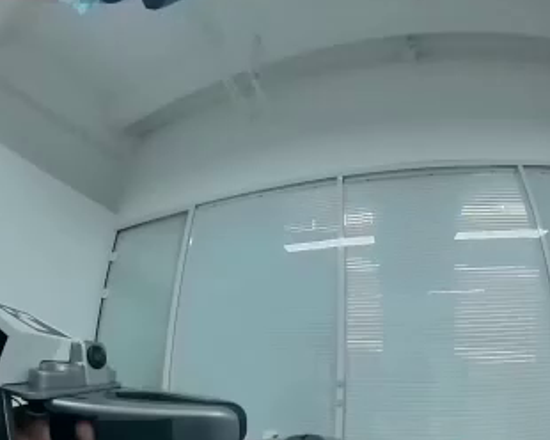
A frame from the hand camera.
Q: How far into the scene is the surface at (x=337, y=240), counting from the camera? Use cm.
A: The depth is 154 centimeters.
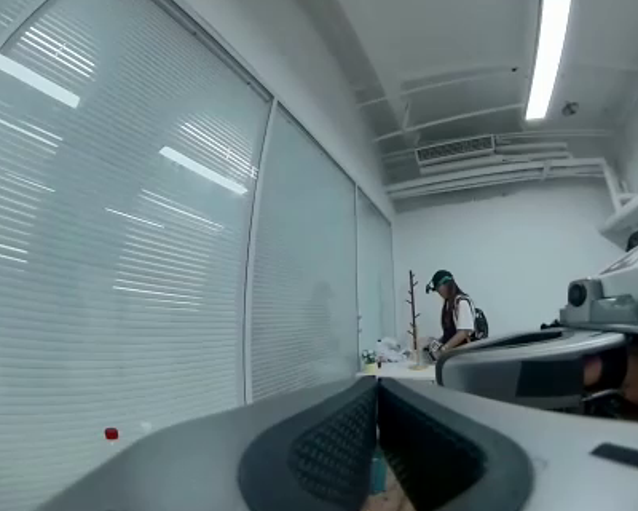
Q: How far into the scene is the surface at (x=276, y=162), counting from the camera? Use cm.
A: The depth is 132 centimeters.
